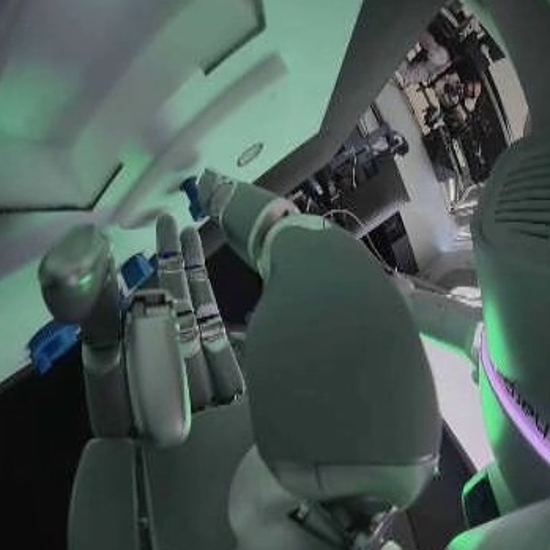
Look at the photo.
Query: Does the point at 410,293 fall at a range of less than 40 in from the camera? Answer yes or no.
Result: Yes.
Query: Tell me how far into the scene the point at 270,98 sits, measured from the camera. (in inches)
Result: 4.0
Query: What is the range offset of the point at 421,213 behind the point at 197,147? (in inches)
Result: 94.7
